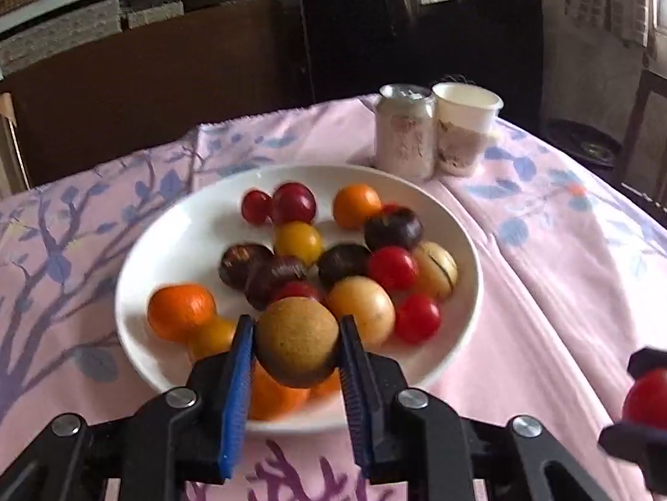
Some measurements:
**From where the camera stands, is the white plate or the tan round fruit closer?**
The tan round fruit

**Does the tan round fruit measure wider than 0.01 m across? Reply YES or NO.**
YES

